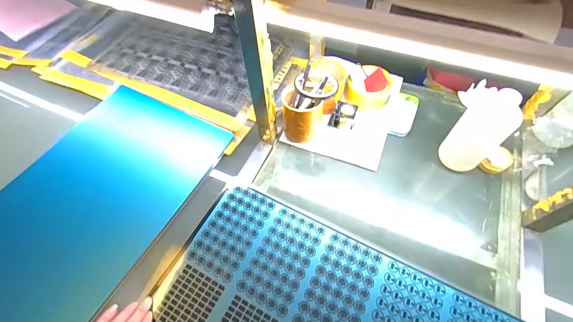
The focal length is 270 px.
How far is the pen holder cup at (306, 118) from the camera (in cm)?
55.7
